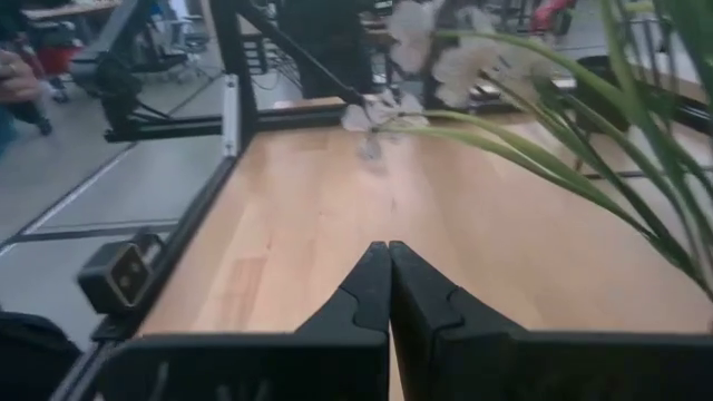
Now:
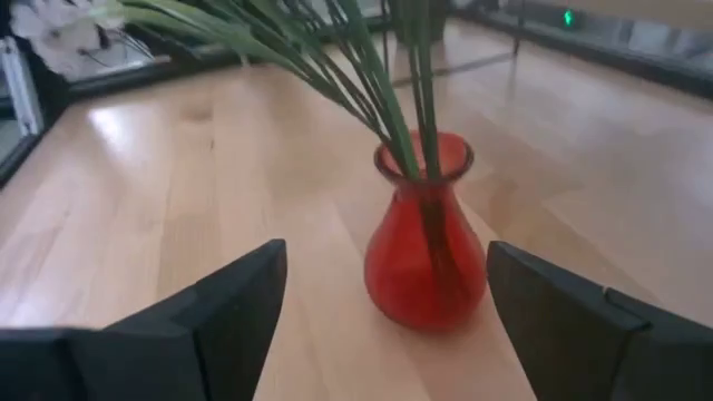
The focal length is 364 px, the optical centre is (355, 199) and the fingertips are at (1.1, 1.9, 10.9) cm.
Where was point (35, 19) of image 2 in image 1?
[363, 117]
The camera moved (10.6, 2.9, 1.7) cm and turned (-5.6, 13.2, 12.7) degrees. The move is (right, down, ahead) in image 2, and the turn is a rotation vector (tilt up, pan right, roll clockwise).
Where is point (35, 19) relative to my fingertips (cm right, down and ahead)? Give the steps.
Same point in image 1: (363, 117)
Lens distortion: small
Corrected for the turn = (363, 117) rotated by (5.6, -13.2, -12.7) degrees = (254, 86)
Shift in x = 254 - 35 = 219 px
Pixels from centre = 254 - 355 = -101 px
Depth = (focal length · move right - pixels from centre · move ahead) / shift = (364 · 10.6 - (-101) · 1.7) / 219 = (3858.4 - (-171.7)) / 219 = 4030.1 / 219 = 18.4 cm
Right of the camera ≈ -16.4 cm
Down from the camera ≈ -9.2 cm
From the fingertips = (right, down, depth) - fingertips = (-16.4, -9.2, 18.4) - (1.1, 1.9, 10.9) = (-17.5, -11.1, 7.5) cm
Between the fingers? no
